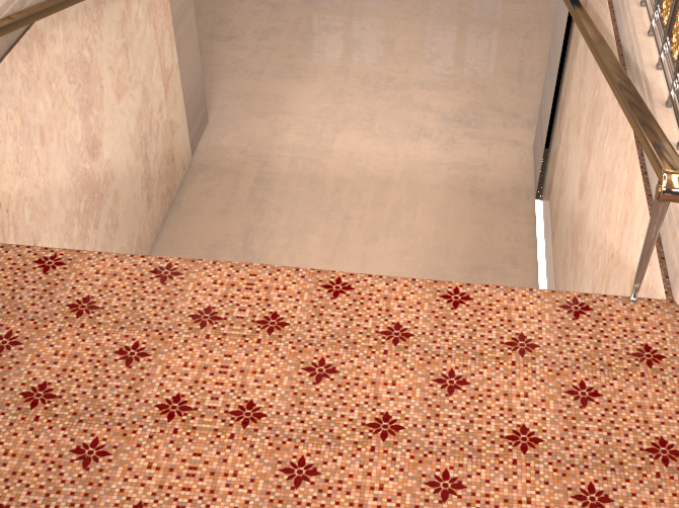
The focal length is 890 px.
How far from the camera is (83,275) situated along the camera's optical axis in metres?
4.34

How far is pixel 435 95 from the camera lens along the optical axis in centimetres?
1152

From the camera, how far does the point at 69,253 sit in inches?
176

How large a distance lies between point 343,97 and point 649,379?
8.19m

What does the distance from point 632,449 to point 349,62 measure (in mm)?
9372

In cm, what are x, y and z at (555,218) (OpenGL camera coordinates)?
(208, 35, -851)

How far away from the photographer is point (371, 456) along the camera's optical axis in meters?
3.49

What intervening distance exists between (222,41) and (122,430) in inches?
382

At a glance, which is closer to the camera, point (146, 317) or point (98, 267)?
point (146, 317)

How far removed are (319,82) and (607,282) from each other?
6852mm

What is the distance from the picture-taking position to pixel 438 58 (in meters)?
12.3

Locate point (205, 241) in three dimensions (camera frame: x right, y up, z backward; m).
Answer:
(-1.36, 0.12, -9.27)

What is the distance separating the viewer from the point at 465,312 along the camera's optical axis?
163 inches

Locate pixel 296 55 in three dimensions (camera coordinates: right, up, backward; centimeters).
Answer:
(-57, 268, -1232)

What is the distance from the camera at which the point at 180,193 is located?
32.5 ft

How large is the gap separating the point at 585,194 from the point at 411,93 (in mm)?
5031

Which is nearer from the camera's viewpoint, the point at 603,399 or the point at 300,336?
the point at 603,399

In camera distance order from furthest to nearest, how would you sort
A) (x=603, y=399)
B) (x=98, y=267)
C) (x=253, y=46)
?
1. (x=253, y=46)
2. (x=98, y=267)
3. (x=603, y=399)

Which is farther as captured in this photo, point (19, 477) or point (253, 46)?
point (253, 46)

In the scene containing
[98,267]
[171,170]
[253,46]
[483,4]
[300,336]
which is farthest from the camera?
[483,4]

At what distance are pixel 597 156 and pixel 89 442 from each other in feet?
14.3

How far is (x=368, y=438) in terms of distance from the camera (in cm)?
356

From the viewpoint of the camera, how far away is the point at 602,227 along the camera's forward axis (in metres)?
6.03
